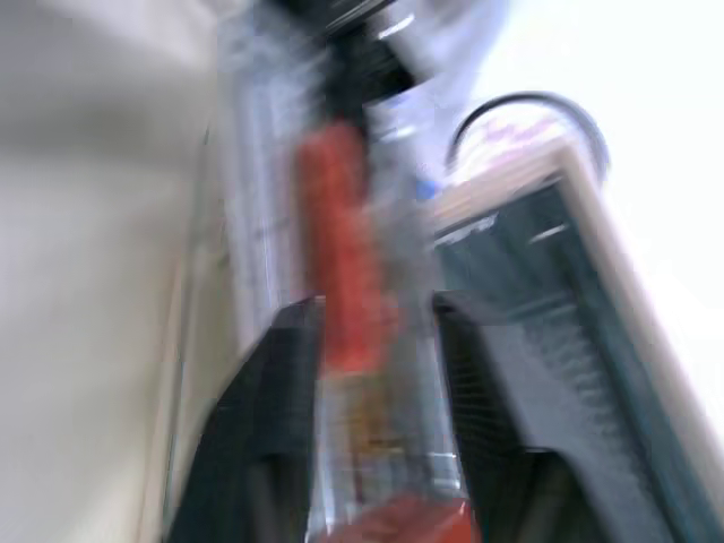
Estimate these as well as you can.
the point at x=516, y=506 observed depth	0.060 metres
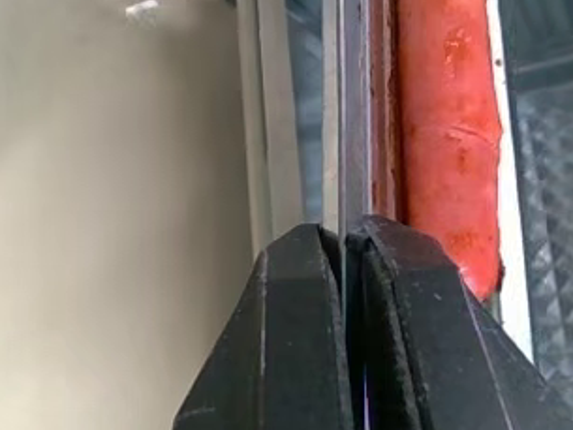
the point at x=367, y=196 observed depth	0.104 metres
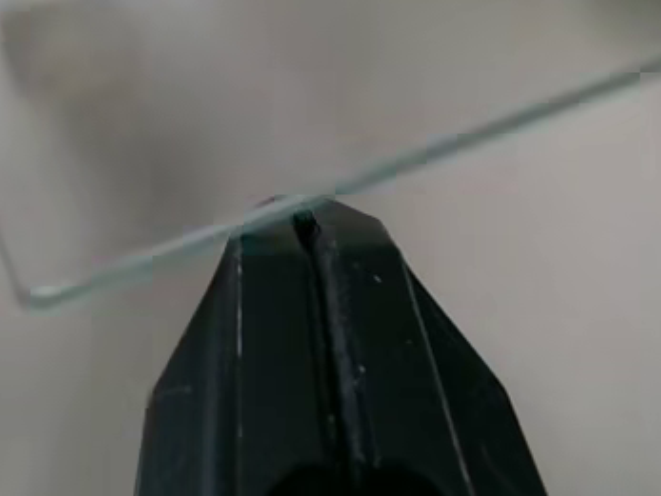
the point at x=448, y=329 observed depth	0.072 metres
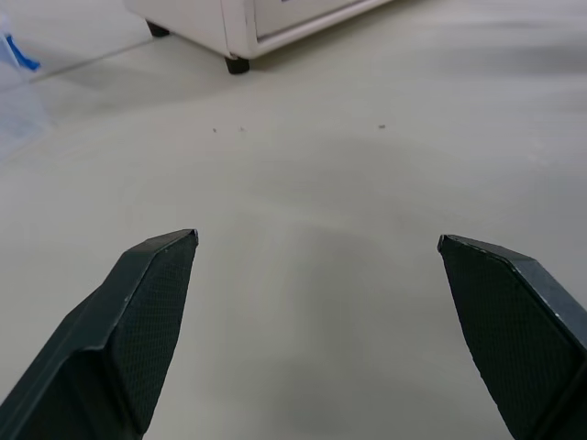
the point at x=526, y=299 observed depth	0.066 metres
